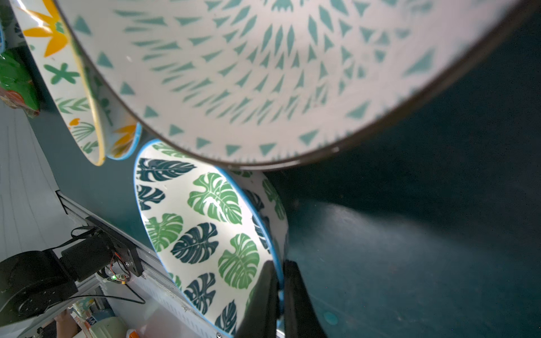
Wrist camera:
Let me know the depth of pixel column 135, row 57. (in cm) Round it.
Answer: around 6 centimetres
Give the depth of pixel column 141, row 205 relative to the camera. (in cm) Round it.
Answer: around 14 centimetres
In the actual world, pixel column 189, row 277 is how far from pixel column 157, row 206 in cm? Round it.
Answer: around 6 centimetres
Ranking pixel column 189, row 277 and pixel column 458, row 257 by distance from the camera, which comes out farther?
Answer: pixel column 189, row 277
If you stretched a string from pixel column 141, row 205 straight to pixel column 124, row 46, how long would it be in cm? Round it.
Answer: around 11 centimetres
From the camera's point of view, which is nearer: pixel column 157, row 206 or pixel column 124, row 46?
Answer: pixel column 124, row 46
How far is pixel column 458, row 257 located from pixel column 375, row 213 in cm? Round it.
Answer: around 4 centimetres
